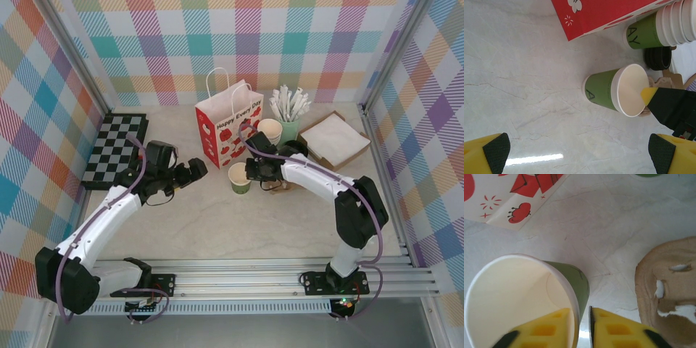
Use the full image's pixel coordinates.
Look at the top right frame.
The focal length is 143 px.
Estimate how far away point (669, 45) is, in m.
0.30
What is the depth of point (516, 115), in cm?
23.7
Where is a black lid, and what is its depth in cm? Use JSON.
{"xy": [658, 58], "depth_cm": 39.9}
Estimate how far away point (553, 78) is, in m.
0.27
